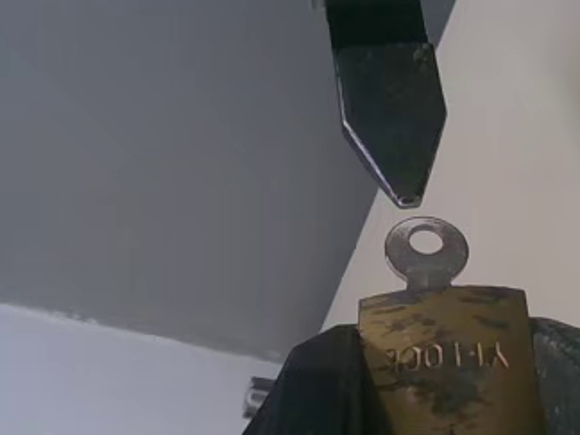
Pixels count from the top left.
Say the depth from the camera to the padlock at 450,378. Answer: 85 mm
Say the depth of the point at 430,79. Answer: 157 mm
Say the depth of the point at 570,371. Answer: 75 mm
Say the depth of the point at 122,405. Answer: 841 mm
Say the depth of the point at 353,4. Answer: 163 mm
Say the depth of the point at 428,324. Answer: 91 mm
